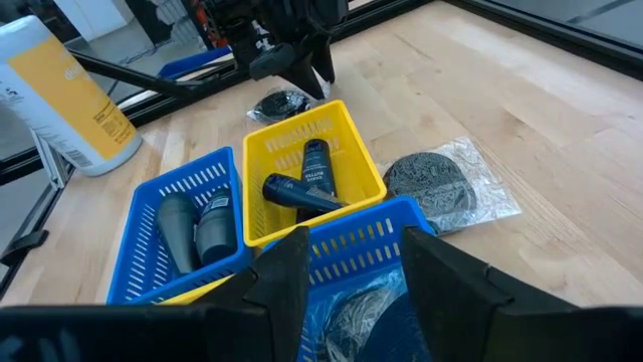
Would the centre of the photo get closer to the blue tray near (146, 281) if the blue tray near (146, 281) were nudged slightly rightward? Yes.
If the robot turned its wrist camera as little as possible so that the blue tray near (146, 281) ended up dead centre, would it turn left or right? Left.
